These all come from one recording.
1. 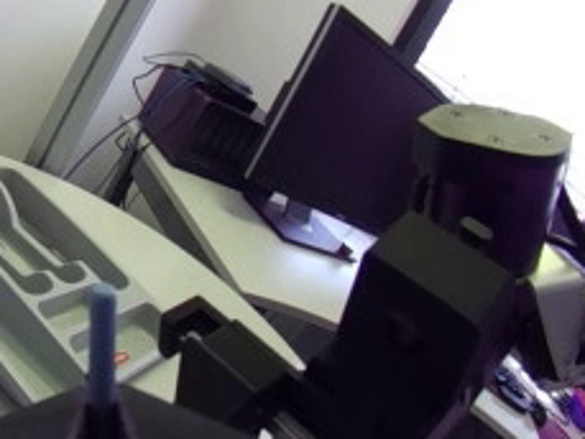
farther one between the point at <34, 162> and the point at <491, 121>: the point at <34, 162>
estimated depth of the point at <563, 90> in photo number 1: 226 cm
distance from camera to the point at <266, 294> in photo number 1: 111 cm
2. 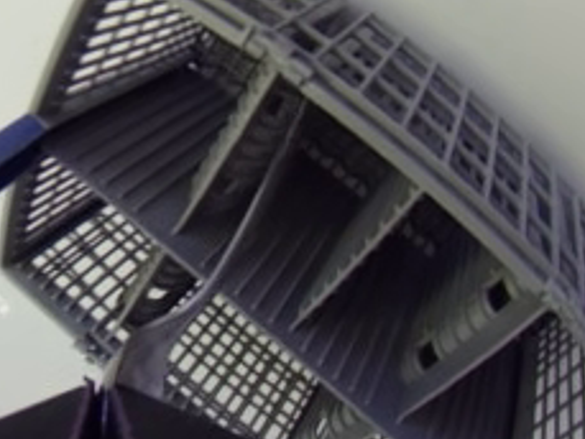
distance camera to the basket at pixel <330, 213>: 24 cm
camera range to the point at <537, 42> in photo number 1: 224 cm
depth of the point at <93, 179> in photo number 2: 18 cm
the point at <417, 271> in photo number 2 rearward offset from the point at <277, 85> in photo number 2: 9 cm
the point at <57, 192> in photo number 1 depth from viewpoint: 91 cm
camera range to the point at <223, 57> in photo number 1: 217 cm
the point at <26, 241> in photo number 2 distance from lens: 22 cm
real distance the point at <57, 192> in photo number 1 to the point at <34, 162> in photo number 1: 11 cm
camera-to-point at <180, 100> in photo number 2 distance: 23 cm
